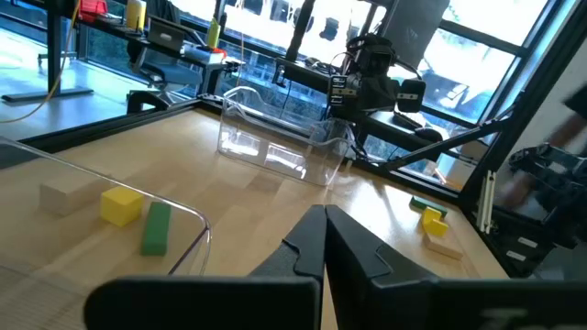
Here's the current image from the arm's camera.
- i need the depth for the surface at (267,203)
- About 18.6 inches
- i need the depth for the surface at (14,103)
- About 88.6 inches
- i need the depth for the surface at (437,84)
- About 129.2 inches
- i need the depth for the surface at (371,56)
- About 22.4 inches
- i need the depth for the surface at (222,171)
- About 20.2 inches
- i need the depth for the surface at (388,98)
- About 22.2 inches
